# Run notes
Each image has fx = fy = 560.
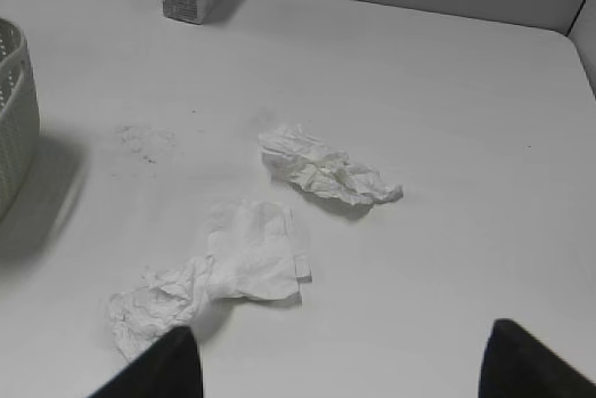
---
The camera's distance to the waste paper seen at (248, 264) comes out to 0.38 metres.
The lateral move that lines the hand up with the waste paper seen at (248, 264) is 0.06 metres to the left.
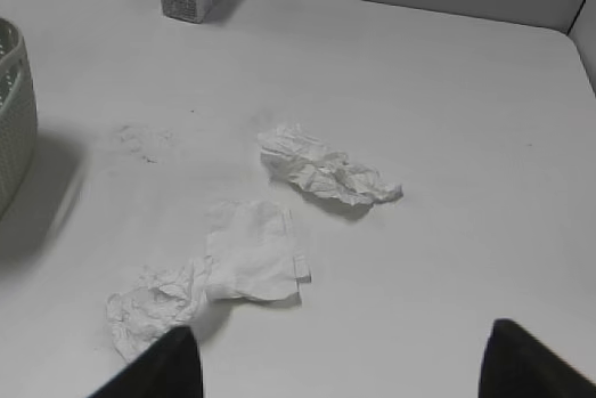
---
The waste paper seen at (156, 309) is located 0.25 metres from the end effector's fingertips.
